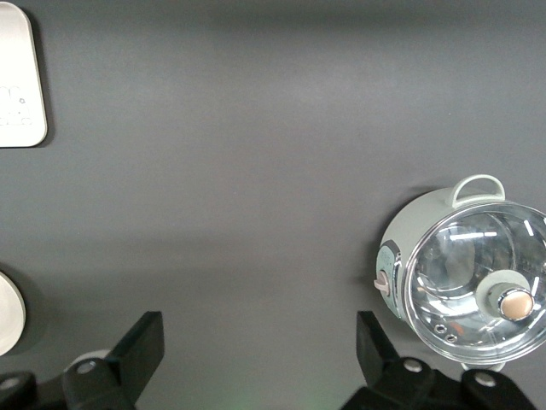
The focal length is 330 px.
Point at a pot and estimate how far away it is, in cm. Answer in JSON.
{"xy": [464, 273], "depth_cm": 54.0}
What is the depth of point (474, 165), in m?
0.56
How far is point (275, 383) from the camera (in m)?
0.64
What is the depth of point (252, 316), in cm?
61.6
